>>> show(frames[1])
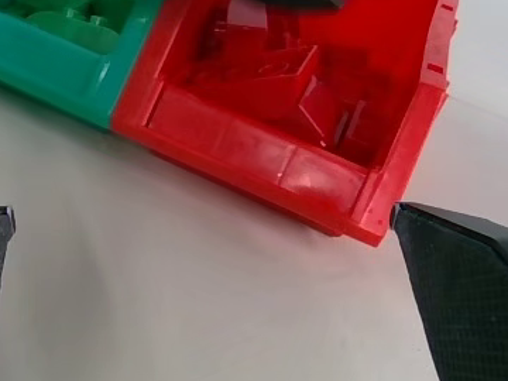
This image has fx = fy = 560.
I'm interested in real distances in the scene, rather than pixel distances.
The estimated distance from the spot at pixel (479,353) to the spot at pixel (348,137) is 0.207 metres.
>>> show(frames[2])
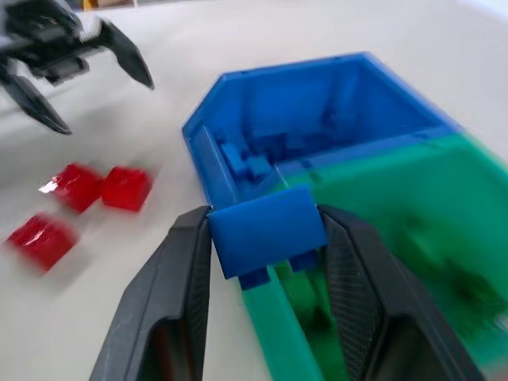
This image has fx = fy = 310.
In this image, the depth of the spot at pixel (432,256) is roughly 0.205 metres.
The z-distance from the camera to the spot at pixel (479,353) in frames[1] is 0.080 metres.
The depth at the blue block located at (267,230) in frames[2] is 0.092 metres.
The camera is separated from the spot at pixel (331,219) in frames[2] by 0.088 metres.
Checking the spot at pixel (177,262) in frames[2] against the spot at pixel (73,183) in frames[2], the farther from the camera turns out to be the spot at pixel (73,183) in frames[2].
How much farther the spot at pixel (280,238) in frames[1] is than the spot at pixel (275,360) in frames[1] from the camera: 0.046 metres.
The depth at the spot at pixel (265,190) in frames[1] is 0.242 metres.
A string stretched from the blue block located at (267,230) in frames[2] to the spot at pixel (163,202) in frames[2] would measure 0.193 metres.
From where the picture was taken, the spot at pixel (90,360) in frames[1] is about 0.180 metres away.
